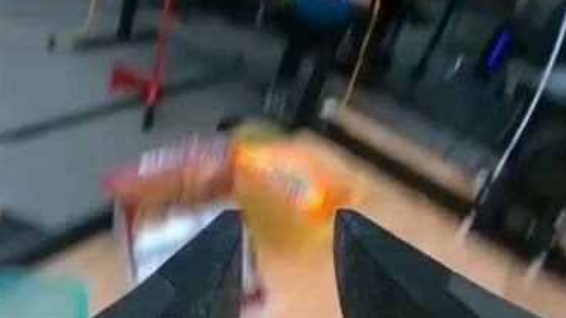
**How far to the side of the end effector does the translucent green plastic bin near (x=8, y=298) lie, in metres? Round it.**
0.19 metres left

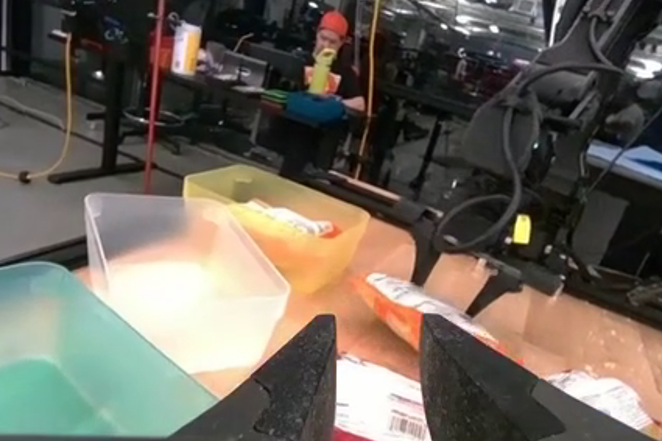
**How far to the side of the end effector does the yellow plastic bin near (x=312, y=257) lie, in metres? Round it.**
0.03 metres left

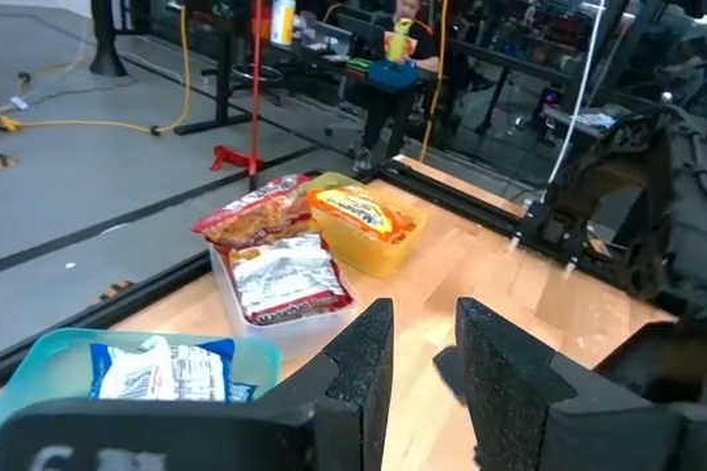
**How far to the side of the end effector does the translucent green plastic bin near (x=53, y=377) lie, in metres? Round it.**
0.29 metres left

